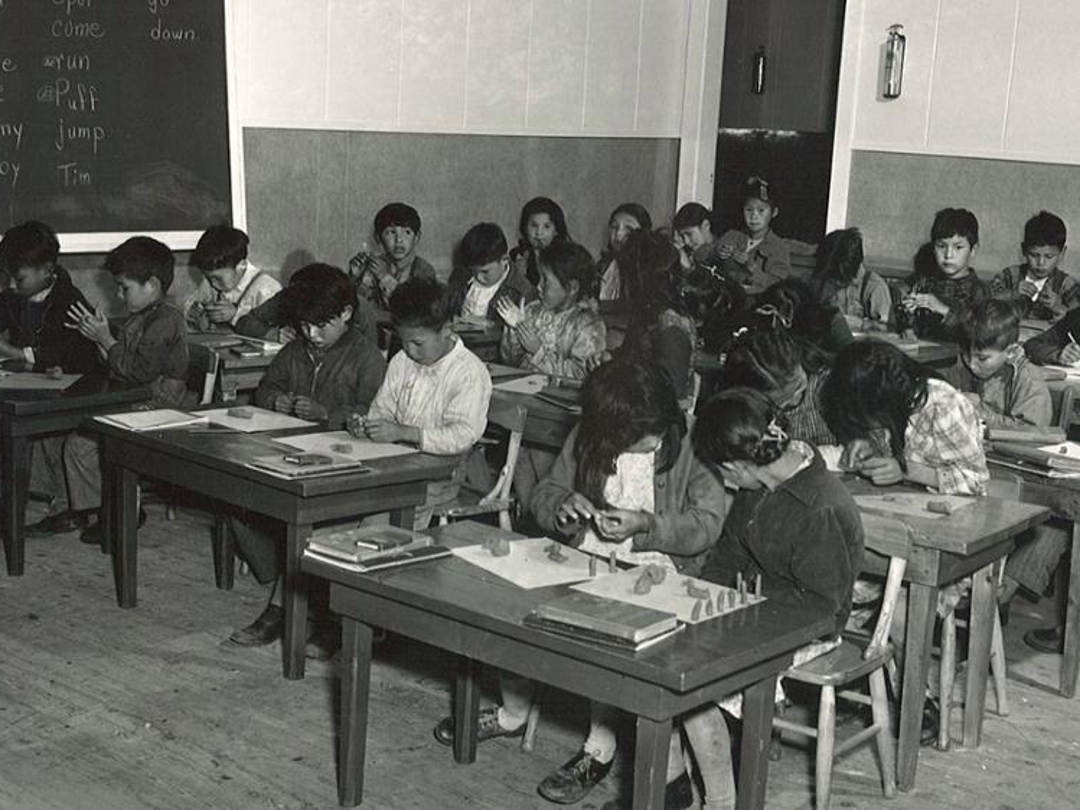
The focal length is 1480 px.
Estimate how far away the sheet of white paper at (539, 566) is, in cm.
328.7
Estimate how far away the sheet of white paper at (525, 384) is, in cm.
545.9
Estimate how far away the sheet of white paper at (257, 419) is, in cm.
467.6
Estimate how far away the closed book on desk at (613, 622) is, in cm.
284.6
